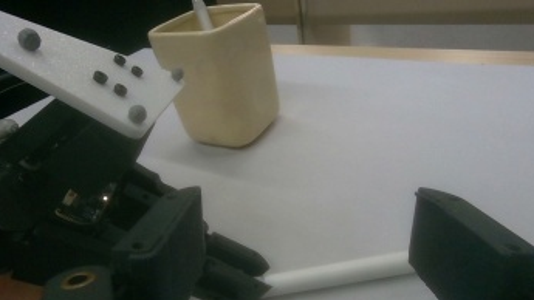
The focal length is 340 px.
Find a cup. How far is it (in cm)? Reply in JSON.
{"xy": [228, 99], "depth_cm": 28.8}
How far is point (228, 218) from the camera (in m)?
0.254
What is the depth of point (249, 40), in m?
0.281
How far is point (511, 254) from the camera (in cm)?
6.7
